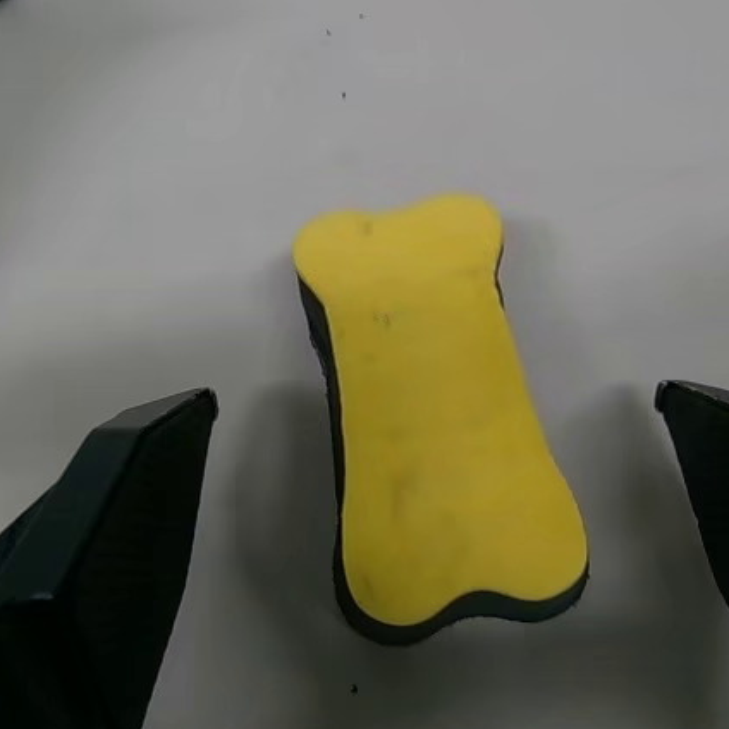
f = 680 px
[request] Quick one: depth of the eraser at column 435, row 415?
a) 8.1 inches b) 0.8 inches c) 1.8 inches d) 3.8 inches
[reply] d
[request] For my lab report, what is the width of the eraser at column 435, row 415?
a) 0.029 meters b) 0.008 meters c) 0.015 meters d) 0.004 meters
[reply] a
